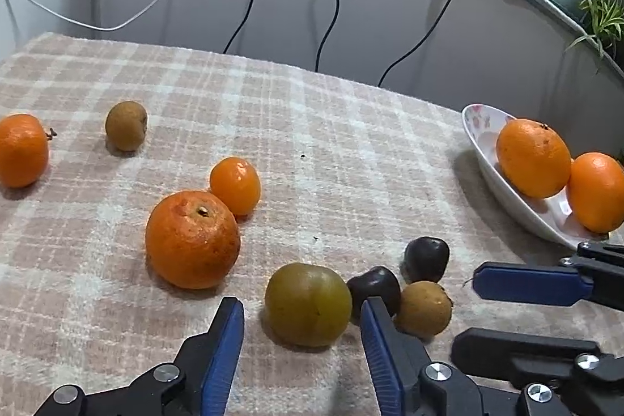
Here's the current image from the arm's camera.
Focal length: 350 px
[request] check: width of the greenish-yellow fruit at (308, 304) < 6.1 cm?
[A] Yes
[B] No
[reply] A
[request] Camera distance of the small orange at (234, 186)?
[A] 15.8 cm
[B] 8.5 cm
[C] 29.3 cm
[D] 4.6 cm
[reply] A
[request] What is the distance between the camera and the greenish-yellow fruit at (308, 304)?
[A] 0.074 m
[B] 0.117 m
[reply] B
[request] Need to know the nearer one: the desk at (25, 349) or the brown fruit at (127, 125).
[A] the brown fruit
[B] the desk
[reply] B
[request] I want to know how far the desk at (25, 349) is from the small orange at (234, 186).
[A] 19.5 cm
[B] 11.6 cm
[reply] B
